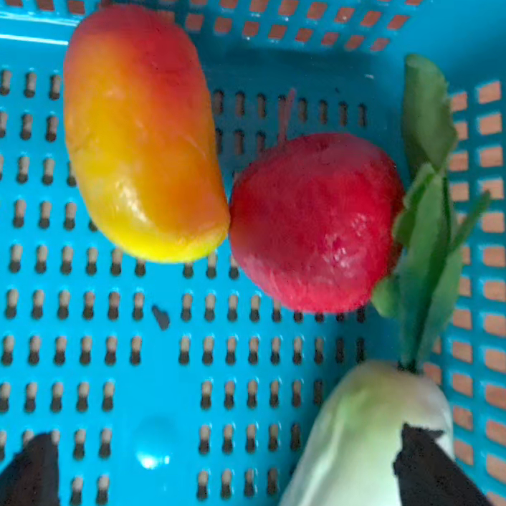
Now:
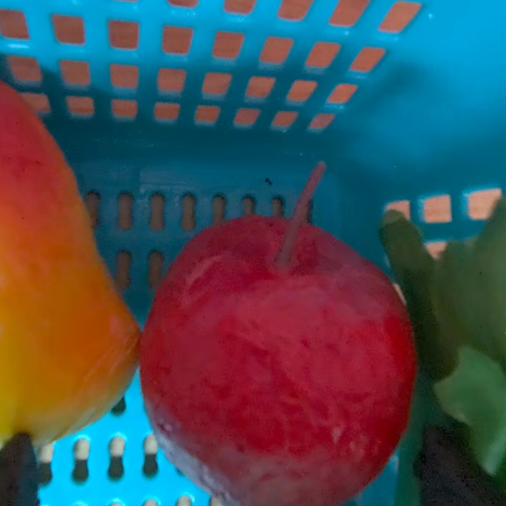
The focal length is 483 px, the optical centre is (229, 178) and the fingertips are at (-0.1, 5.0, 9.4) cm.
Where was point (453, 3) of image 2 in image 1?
out of view
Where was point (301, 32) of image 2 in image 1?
out of view
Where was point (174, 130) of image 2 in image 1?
[279, 46]
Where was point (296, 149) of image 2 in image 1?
[357, 64]
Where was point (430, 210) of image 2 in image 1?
[455, 102]
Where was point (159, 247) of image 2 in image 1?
[262, 129]
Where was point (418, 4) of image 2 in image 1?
out of view
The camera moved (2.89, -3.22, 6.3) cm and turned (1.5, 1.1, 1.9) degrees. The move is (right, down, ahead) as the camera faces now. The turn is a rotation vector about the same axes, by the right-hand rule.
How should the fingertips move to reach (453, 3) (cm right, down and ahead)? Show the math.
In image 1: out of view, so can't triangulate
Depth by eye ≈ 8.8 cm
Right of the camera ≈ 4.1 cm
Down from the camera ≈ -3.0 cm
Offset = (right, down, depth) - fingertips = (4.1, -3.0, 8.8) - (-0.1, 5.0, 9.4) = (4.2, -8.0, -0.6) cm
Would the fingertips close on that exact spot? no
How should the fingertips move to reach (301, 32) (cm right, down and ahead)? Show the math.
In image 1: out of view, so can't triangulate
Depth by eye ≈ 9.8 cm
Right of the camera ≈ 1.4 cm
Down from the camera ≈ -2.8 cm
Offset = (right, down, depth) - fingertips = (1.4, -2.8, 9.8) - (-0.1, 5.0, 9.4) = (1.5, -7.8, 0.4) cm
Would the fingertips close on that exact spot? no
